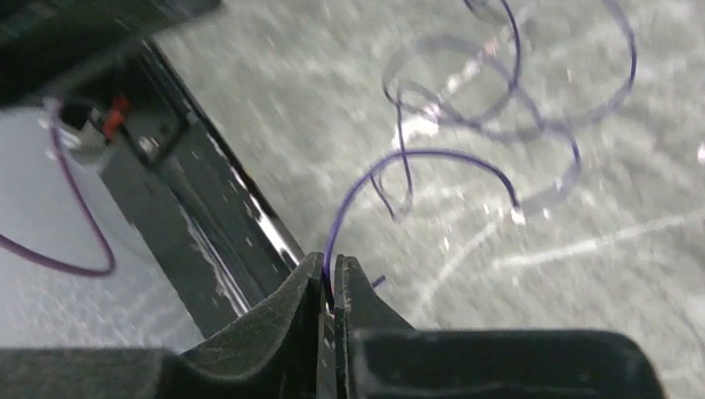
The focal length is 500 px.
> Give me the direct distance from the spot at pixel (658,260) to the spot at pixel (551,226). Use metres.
0.054
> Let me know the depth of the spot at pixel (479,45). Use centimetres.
29.0
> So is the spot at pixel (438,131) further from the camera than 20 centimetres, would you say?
yes
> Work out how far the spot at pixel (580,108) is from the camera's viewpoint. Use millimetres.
267
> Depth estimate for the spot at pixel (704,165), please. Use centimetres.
24.2
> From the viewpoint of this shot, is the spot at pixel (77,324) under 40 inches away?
yes
